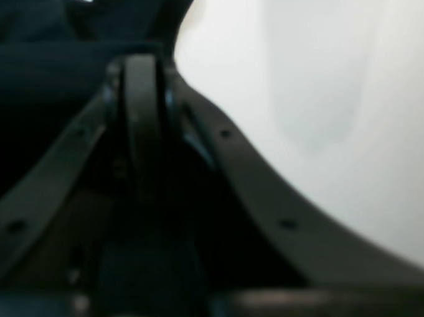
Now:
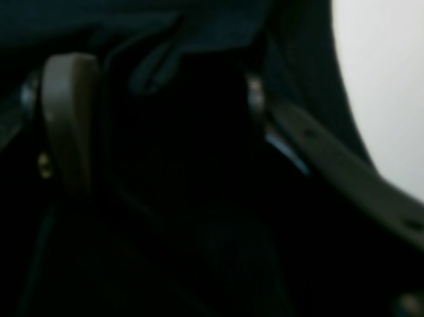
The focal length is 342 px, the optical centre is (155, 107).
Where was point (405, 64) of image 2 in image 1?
[232, 69]
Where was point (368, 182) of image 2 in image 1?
on the gripper
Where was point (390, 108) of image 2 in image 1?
[223, 92]
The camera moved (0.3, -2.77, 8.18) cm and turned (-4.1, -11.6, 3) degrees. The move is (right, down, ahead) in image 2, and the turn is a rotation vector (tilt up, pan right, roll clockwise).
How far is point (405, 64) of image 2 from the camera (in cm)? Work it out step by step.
In image 1: (232, 69)
Lens distortion: small
Corrected for the turn = (232, 69) rotated by (4.1, 11.6, -3) degrees = (308, 34)
Parallax in x = 308 - 405 = -97 px
Pixels from centre = 308 - 155 = 153 px
Depth = (focal length * move right - pixels from centre * move ahead) / parallax = (342 * 0.3 - 153 * 8.18) / (-97) = (102.6 - 1251.54) / (-97) = -1148.94 / (-97) = 11.8 cm
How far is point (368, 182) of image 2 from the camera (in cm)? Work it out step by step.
In image 1: it moves with the camera, so can't triangulate
Depth ≈ 6.3 cm
